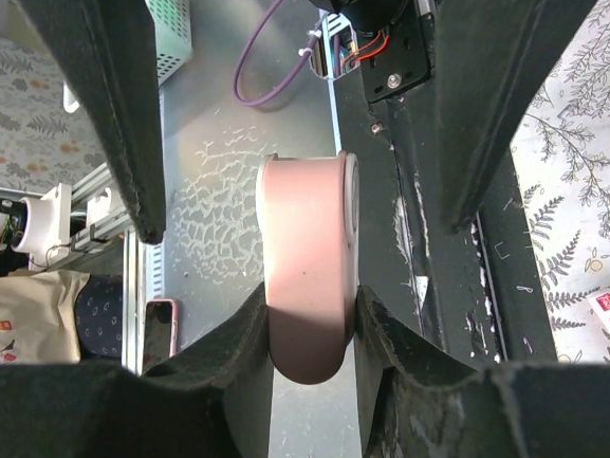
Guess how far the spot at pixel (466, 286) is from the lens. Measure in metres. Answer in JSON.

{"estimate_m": 0.346}

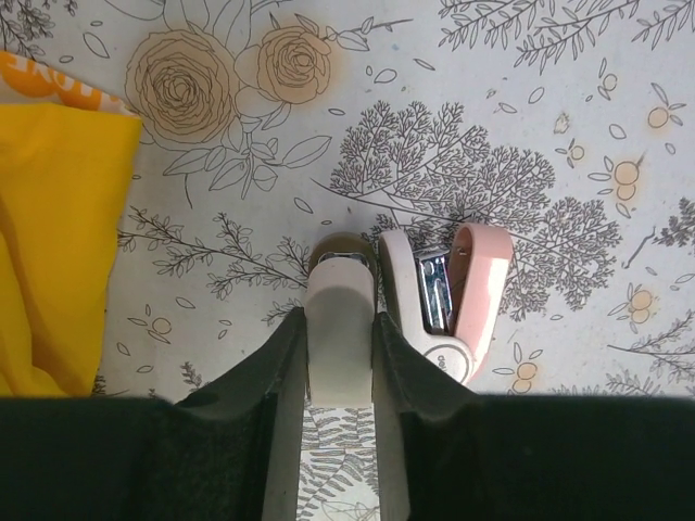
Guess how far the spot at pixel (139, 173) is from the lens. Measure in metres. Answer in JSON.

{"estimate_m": 0.156}

